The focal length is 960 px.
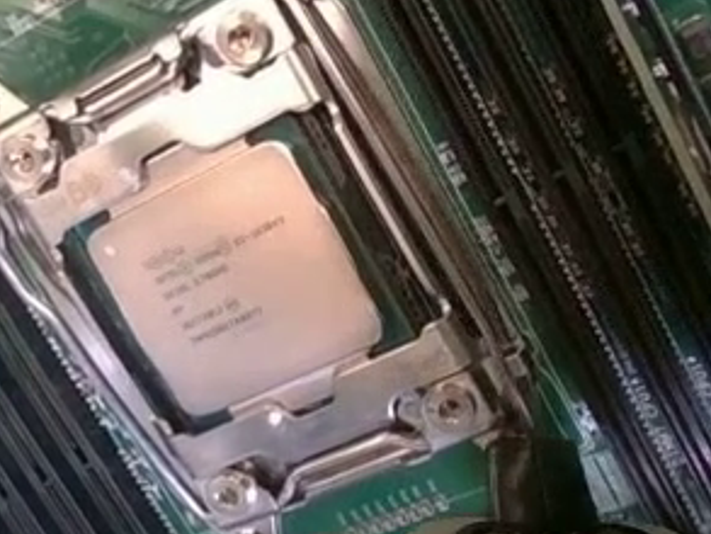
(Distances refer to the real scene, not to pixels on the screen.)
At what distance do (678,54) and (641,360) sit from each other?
50mm

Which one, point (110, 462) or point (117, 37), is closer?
point (117, 37)

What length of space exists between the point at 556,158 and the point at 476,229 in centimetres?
1.8

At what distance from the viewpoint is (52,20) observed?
16.4cm

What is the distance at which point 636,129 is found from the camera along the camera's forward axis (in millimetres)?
140

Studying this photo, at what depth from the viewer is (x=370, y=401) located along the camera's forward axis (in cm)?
16.6

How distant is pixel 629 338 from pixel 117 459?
3.99 inches

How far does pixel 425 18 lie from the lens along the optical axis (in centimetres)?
14.2

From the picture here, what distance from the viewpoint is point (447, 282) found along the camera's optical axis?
0.515 feet

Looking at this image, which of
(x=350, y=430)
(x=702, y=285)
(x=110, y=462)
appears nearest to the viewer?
(x=702, y=285)

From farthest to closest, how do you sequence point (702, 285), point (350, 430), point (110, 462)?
point (110, 462), point (350, 430), point (702, 285)

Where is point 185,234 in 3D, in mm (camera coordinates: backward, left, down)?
(-163, 28, -6)

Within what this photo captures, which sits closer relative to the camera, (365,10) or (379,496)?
(365,10)

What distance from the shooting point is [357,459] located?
17.2 cm

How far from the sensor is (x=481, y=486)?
174mm

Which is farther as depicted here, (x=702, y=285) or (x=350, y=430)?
(x=350, y=430)

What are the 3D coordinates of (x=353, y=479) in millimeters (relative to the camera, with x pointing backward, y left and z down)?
(-175, 0, 37)

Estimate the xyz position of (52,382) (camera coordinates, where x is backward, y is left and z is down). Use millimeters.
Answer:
(-189, 56, 21)

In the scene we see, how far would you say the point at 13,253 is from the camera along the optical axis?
0.18 meters

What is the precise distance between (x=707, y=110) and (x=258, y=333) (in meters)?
0.08

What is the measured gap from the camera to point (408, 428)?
168 millimetres

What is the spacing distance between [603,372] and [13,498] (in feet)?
0.39

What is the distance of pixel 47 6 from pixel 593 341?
0.11 meters
